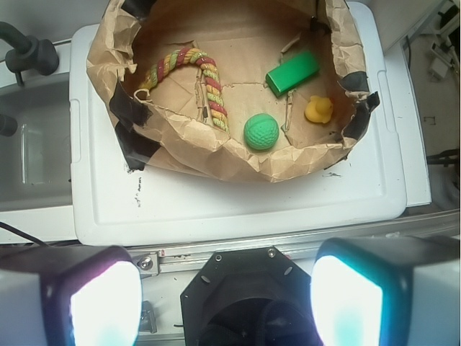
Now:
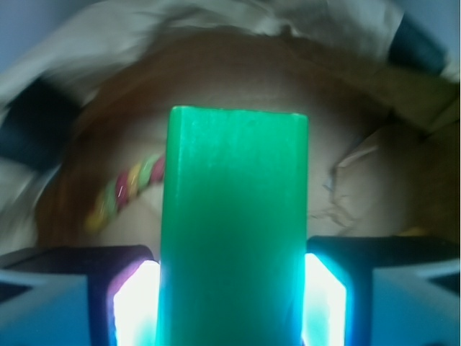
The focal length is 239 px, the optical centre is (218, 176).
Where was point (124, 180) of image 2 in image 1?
[162, 63]
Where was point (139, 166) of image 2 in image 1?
[170, 56]
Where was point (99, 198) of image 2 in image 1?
[146, 75]
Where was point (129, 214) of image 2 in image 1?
[163, 84]
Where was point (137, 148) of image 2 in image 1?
[168, 49]
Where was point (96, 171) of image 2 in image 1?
[144, 61]
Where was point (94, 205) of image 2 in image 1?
[143, 79]
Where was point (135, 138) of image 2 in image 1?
[167, 44]
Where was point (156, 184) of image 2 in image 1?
[179, 67]
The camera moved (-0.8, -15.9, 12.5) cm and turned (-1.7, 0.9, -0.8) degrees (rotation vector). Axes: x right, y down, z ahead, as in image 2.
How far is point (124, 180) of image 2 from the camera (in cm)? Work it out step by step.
Same point in image 1: (162, 63)
Lens distortion: small
With the camera's turn undone = (162, 63) rotated by (1.7, -0.9, 0.8) degrees = (159, 53)
Parallax in y = 53 - 180 = -127 px
Pixels from centre = 53 - 176 = -123 px
Depth = (focal length * move down - pixels from centre * move ahead) / parallax = (239 * (-15.9) - (-123) * 12.5) / (-127) = (-3800.1 - (-1537.5)) / (-127) = -2262.6 / (-127) = 17.8 cm
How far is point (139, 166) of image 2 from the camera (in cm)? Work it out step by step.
Same point in image 1: (170, 56)
Lens distortion: small
With the camera's turn undone = (170, 56) rotated by (1.7, -0.9, 0.8) degrees = (167, 46)
Parallax in y = 46 - 166 = -120 px
Pixels from centre = 46 - 176 = -130 px
Depth = (focal length * move down - pixels from centre * move ahead) / parallax = (239 * (-15.9) - (-130) * 12.5) / (-120) = (-3800.1 - (-1625)) / (-120) = -2175.1 / (-120) = 18.1 cm
